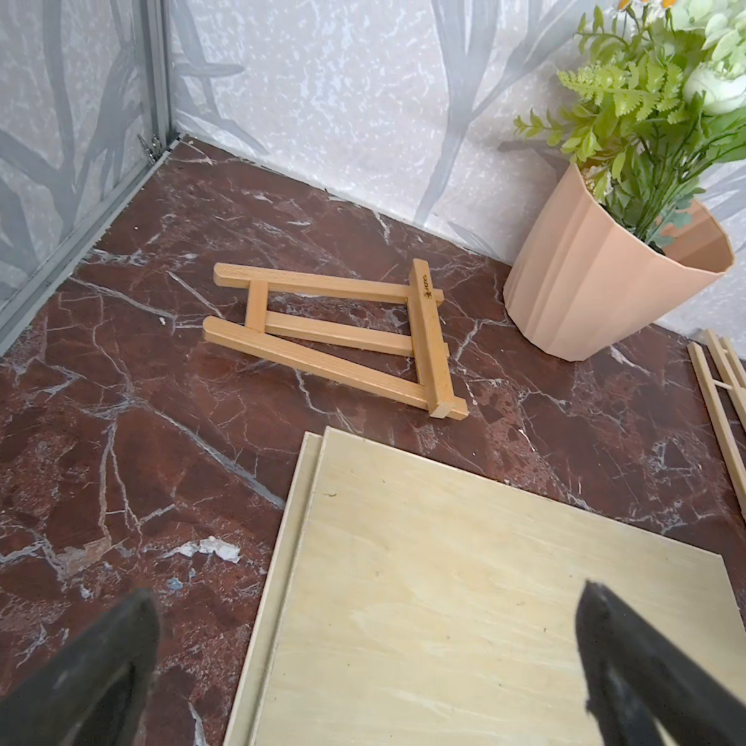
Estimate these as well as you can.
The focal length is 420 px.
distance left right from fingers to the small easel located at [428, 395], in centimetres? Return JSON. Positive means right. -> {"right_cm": 6.4}
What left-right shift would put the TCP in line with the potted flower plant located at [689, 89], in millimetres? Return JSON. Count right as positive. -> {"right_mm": 262}
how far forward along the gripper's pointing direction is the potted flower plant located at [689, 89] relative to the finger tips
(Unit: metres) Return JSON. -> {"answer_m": 0.335}
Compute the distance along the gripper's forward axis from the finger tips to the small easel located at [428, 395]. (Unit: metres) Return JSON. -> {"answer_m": 0.307}
